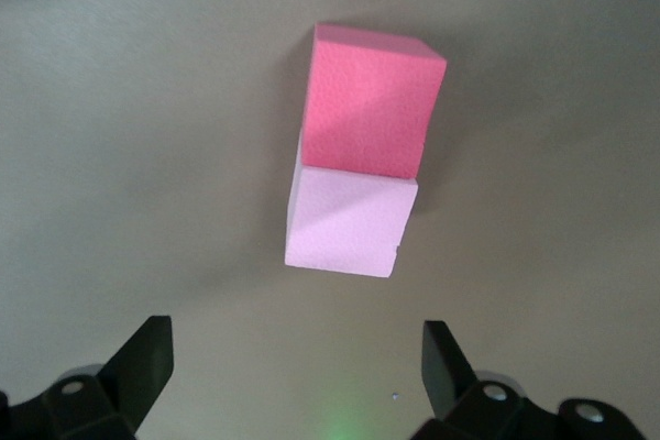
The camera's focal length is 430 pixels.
To point directly at the red cube at [370, 101], which way does the arm need to shift in the wrist camera view, upward or downward? -> Up.
Compared with the jaws, is the red cube at [370, 101] on the left or the right? -> Right.
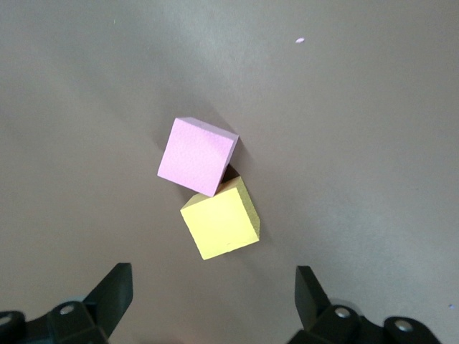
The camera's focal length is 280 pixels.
To point directly at the pink block at [197, 155], which way does the arm need to shift in the wrist camera view, upward or downward? -> Up.
Compared with the jaws, is the pink block at [197, 155] on the left or the right? -> Left.
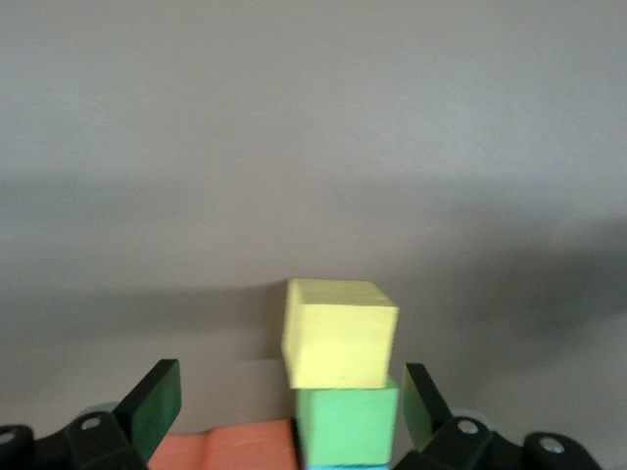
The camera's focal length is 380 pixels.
To point directly at the green block at [347, 423], which way does the arm need to shift in the wrist camera view, upward or downward? -> Down.
Compared with the jaws, is the green block at [347, 423] on the left or the right? -> Right.
